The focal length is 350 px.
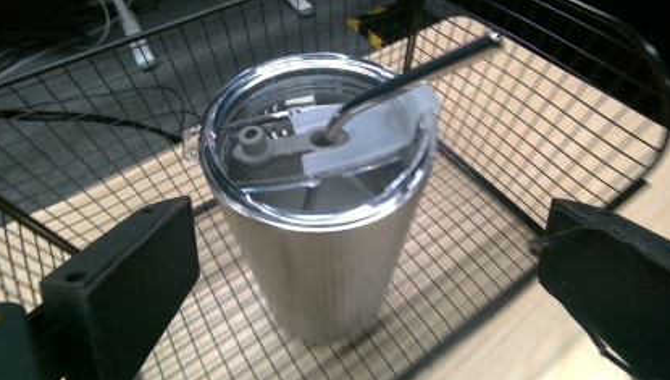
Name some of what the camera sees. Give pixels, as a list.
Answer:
- steel tumbler (330, 215)

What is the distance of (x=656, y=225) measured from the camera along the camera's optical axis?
11.44 inches

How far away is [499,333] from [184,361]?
0.718 feet

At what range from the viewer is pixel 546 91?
375mm

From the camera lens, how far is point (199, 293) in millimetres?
261

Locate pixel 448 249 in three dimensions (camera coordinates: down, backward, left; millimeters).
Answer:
(48, -280, -90)

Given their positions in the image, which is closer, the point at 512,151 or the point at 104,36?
the point at 512,151

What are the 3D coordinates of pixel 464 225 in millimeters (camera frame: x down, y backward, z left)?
(30, -292, -108)

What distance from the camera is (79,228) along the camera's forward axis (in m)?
0.303

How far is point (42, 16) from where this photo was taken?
130.8cm

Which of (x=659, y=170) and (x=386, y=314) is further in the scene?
(x=659, y=170)

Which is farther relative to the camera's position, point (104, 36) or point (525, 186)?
point (104, 36)

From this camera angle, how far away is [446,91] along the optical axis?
38.7 cm

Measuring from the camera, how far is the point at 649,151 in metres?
0.334

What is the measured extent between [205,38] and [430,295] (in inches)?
62.08

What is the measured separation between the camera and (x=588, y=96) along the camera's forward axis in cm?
37.1

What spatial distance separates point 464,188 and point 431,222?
0.049 metres

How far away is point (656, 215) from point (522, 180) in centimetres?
11.0
